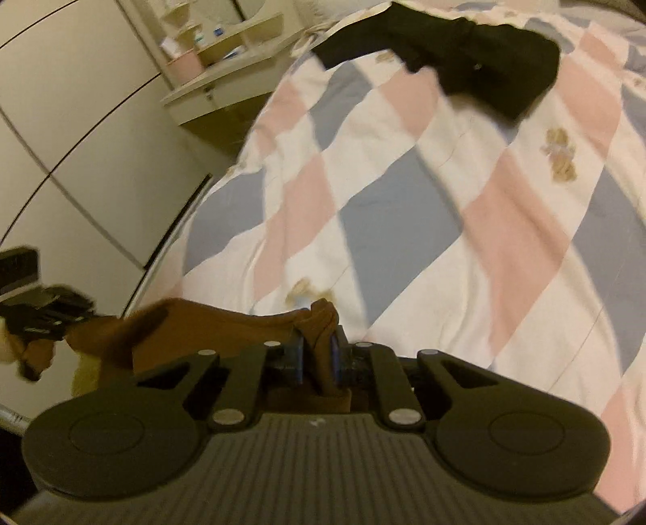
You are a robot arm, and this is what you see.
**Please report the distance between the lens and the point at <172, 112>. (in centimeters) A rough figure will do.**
107 centimeters

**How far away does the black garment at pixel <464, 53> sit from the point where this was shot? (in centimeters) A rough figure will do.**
28 centimeters

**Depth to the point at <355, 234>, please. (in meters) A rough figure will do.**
0.31 meters

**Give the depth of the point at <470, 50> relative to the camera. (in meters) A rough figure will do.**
0.27 meters

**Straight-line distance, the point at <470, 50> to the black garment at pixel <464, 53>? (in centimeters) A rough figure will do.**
1 centimeter

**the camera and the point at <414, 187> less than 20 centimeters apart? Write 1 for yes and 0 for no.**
0

